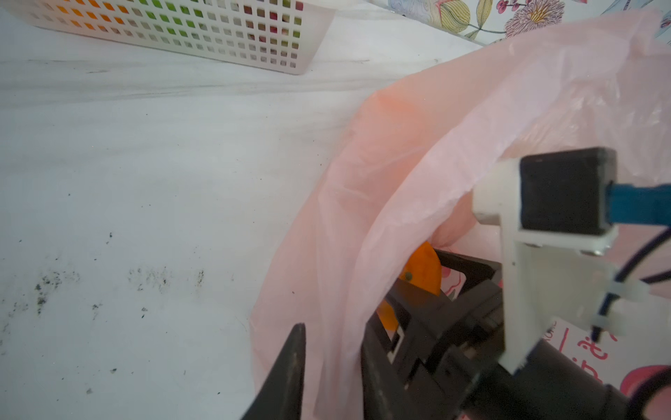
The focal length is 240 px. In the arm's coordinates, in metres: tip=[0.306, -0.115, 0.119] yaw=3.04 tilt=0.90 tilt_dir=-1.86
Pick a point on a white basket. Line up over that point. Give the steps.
White basket: pixel (266, 34)
Going straight down, the gripper lands at: (331, 337)
Gap right in the picture: about -0.052 m
Gap up in the picture: about 0.234 m
Picture right, in the arm's axes = (cos(yaw), sin(yaw)) = (cos(3.04), sin(3.04)) = (-0.995, 0.101)
Picture up, in the arm's axes = (-sin(yaw), cos(yaw)) = (-0.101, -0.995)
Move = gap right * picture right + gap up * picture up = -0.052 * (-0.995, 0.101) + 0.234 * (-0.101, -0.995) = (0.028, -0.238) m
New position = tip + move = (0.306, -0.115) + (0.028, -0.238) = (0.334, -0.353) m
Distance to move = sqrt(0.028^2 + (-0.238)^2) = 0.240 m
Lined up to begin with (within 0.02 m)? 0.240 >= 0.02, so no
